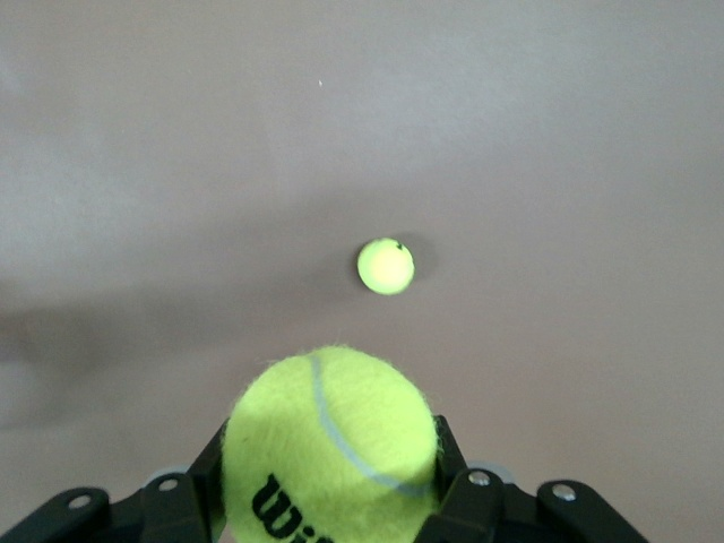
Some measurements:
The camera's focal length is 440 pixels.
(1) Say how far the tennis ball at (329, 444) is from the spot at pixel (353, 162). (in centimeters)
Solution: Approximately 46.8 centimeters.
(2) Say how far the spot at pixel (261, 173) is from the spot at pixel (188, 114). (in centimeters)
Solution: Approximately 11.0 centimeters.
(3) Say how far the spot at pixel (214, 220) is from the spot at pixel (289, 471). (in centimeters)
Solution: Approximately 49.9 centimeters.
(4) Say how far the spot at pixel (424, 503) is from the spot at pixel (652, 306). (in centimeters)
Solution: Approximately 60.2 centimeters.
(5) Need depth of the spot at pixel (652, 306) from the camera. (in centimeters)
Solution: It's roughly 58.5 centimeters from the lens.
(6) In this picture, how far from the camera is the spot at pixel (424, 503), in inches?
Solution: The camera is 4.4 inches from the spot at pixel (424, 503).
